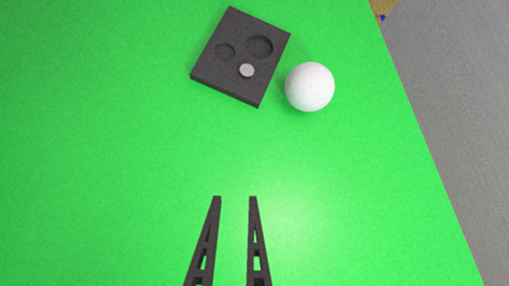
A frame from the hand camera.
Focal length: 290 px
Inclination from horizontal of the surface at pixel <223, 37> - 0 degrees
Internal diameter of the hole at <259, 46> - 36 mm
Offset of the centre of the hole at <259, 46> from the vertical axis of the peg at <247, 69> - 44 mm
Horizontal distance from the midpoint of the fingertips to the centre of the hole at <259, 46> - 211 mm
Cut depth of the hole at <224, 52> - 5 mm
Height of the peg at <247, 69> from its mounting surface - 8 mm
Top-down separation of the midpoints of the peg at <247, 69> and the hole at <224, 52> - 38 mm
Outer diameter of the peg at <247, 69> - 17 mm
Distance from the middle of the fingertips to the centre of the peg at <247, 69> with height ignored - 168 mm
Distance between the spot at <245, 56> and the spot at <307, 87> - 93 mm
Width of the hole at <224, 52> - 26 mm
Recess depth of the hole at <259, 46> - 10 mm
